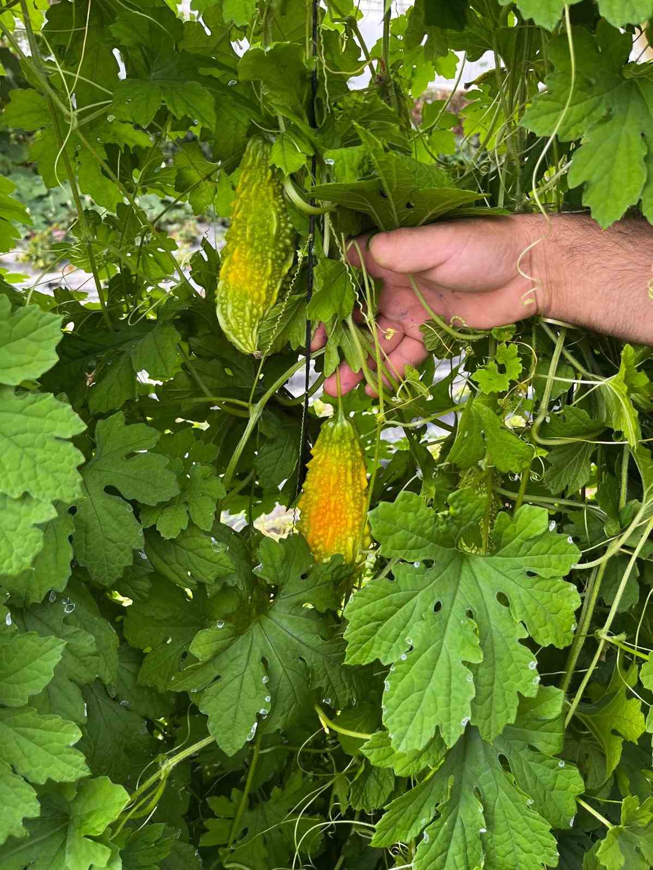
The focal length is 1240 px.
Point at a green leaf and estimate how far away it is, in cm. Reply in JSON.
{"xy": [460, 617], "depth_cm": 84.5}
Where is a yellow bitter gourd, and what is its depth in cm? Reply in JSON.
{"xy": [254, 249], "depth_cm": 93.0}
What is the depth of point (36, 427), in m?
0.755
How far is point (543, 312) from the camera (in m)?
0.969
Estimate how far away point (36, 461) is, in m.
0.751
